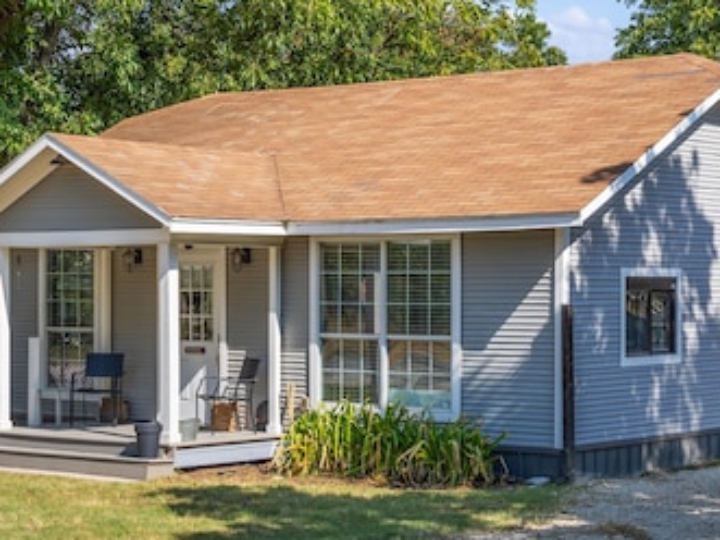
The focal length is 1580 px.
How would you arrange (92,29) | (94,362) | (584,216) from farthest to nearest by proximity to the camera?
(92,29) → (94,362) → (584,216)

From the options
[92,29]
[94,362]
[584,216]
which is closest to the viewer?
[584,216]

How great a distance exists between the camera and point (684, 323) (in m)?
19.2

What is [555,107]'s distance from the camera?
20.3 m

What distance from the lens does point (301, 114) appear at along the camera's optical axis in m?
23.2

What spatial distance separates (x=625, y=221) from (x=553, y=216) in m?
1.90

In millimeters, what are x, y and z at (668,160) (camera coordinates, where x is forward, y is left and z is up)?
(18902, -3686, 1312)

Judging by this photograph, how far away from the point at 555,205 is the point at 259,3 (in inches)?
496

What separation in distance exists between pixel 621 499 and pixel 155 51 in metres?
14.5

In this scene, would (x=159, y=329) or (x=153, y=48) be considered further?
(x=153, y=48)

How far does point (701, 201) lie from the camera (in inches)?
766

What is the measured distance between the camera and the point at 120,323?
67.6 feet

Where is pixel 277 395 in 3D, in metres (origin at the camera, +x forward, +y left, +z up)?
(19.10, 0.99, -1.50)

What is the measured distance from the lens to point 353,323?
1875 centimetres

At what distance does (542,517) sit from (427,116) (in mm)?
8011

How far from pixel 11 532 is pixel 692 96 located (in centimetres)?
979

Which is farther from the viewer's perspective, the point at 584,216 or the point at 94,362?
the point at 94,362

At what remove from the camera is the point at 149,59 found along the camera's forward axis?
2756 cm

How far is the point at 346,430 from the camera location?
706 inches

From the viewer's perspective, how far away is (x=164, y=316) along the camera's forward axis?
18.0 m

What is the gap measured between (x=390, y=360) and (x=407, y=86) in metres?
6.05

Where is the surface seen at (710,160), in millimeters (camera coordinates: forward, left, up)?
(19625, -4338, 1362)

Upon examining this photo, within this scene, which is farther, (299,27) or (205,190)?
(299,27)
